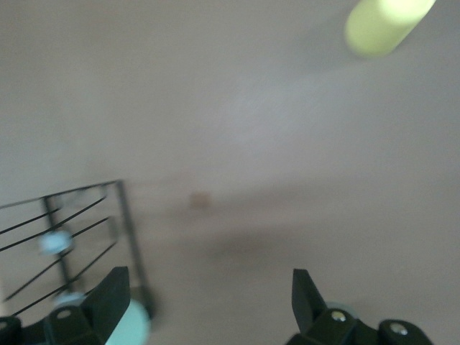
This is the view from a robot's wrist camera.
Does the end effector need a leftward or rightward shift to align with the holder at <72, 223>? Left.
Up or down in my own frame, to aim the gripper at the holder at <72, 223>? Down.
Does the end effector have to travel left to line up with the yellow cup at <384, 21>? Nope.
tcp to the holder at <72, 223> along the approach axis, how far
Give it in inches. 10.9 inches.
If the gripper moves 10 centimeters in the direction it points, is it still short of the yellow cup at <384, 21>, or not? Yep.
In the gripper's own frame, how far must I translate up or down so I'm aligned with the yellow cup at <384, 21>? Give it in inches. Up 8.5 inches.
